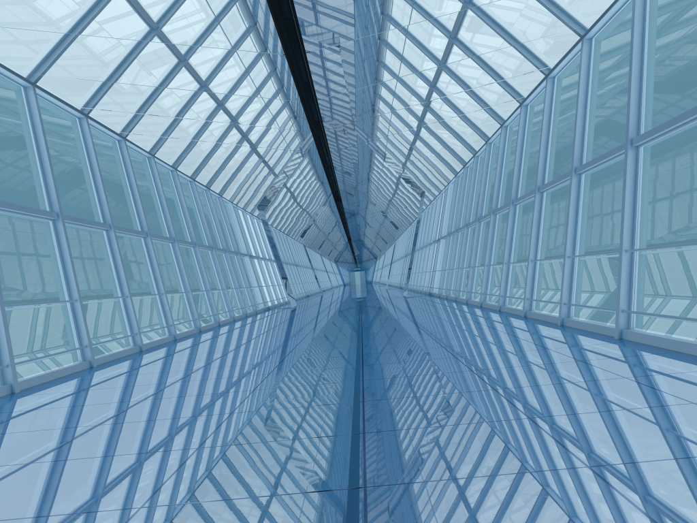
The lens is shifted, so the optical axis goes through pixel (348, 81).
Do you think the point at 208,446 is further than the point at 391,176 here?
No

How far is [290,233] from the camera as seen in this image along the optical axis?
40735 millimetres

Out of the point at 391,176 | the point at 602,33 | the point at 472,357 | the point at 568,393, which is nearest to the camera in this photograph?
the point at 568,393

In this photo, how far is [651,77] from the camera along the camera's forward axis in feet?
123

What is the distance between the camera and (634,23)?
776 centimetres

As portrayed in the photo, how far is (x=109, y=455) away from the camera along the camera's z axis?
3.51 meters

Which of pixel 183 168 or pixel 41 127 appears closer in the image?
pixel 41 127

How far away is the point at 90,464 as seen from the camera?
334 cm

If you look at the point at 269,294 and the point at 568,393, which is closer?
the point at 568,393

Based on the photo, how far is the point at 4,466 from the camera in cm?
346

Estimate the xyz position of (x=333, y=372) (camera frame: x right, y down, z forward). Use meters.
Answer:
(-0.16, 3.00, 5.96)

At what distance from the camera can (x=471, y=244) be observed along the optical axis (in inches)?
1111

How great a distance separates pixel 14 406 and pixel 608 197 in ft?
94.9

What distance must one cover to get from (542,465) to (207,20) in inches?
198

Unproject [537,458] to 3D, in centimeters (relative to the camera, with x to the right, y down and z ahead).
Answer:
(91, 181, 277)

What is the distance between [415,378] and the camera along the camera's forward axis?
5190 millimetres

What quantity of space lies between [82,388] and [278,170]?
9.22m

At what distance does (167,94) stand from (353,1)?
15.2ft

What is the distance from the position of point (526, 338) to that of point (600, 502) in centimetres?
545

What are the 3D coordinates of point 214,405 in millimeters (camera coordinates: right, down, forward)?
(-1110, 2672, 4759)

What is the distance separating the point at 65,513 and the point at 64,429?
208cm

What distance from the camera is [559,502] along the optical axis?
7.34 feet

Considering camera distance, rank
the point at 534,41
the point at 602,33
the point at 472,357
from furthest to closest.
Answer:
the point at 602,33, the point at 534,41, the point at 472,357
